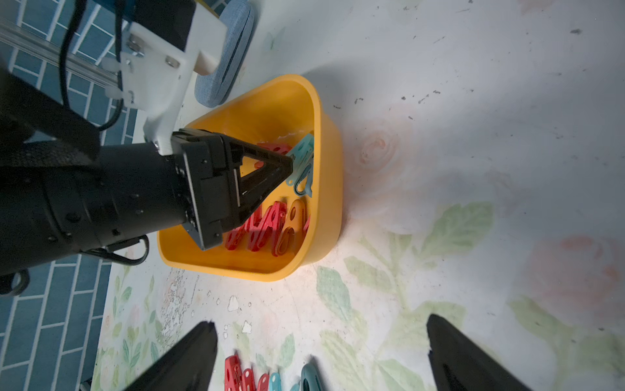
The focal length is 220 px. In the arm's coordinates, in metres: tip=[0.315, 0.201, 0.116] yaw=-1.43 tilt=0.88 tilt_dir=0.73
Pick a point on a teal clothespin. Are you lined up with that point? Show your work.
Teal clothespin: at (300, 152)
Spot straight below the gripper: (388, 295)
Error right in the picture: about -0.067 m
Error up in the picture: about 0.121 m
Picture right, in the arm's axes = (cos(yaw), sin(yaw)) = (cos(-1.43), sin(-1.43)) = (0.140, -0.990)
Picture up, in the arm's axes = (-sin(yaw), cos(yaw)) = (0.990, 0.140)
Move = error right * picture right + error up * picture up = -0.067 * (0.140, -0.990) + 0.121 * (0.990, 0.140) = (0.110, 0.083) m
Target = tip + move = (0.315, 0.201) + (0.110, 0.083) = (0.425, 0.284) m
Length of the move = sqrt(0.110^2 + 0.083^2) = 0.138 m
Lined up (within 0.02 m)? 0.138 >= 0.02, so no
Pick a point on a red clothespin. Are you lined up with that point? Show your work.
Red clothespin: at (270, 227)
Spot straight below the gripper: (388, 295)
Error right in the picture: about -0.128 m
Error up in the picture: about 0.060 m
Picture right, in the arm's axes = (cos(yaw), sin(yaw)) = (cos(-1.43), sin(-1.43)) = (0.140, -0.990)
Picture up, in the arm's axes = (-sin(yaw), cos(yaw)) = (0.990, 0.140)
Move = error right * picture right + error up * picture up = -0.128 * (0.140, -0.990) + 0.060 * (0.990, 0.140) = (0.041, 0.135) m
Target = tip + move = (0.315, 0.201) + (0.041, 0.135) = (0.356, 0.336) m
Length of the move = sqrt(0.041^2 + 0.135^2) = 0.141 m
Lined up (within 0.02 m)? 0.141 >= 0.02, so no
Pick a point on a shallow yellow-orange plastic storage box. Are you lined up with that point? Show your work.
Shallow yellow-orange plastic storage box: at (276, 113)
Spot straight below the gripper: (388, 295)
Error right in the picture: about -0.097 m
Error up in the picture: about 0.170 m
Picture right, in the arm's axes = (cos(yaw), sin(yaw)) = (cos(-1.43), sin(-1.43)) = (0.140, -0.990)
Picture up, in the arm's axes = (-sin(yaw), cos(yaw)) = (0.990, 0.140)
Move = error right * picture right + error up * picture up = -0.097 * (0.140, -0.990) + 0.170 * (0.990, 0.140) = (0.155, 0.120) m
Target = tip + move = (0.315, 0.201) + (0.155, 0.120) = (0.470, 0.321) m
Length of the move = sqrt(0.155^2 + 0.120^2) = 0.196 m
Lined up (within 0.02 m)? 0.196 >= 0.02, so no
